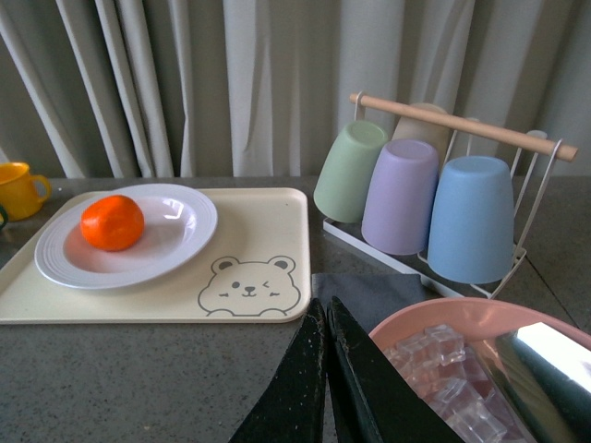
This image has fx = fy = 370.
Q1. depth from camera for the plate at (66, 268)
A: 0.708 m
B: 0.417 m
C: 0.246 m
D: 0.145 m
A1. B: 0.417 m

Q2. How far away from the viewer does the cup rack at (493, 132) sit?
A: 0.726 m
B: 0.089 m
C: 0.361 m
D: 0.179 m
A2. C: 0.361 m

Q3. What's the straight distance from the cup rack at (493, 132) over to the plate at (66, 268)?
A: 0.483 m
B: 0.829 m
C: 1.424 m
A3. A: 0.483 m

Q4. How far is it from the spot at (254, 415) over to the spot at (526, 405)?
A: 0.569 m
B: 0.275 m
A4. B: 0.275 m

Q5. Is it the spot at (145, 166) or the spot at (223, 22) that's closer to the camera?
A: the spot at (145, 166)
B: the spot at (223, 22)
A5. B: the spot at (223, 22)

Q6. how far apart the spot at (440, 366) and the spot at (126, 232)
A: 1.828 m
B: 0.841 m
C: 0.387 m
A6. C: 0.387 m

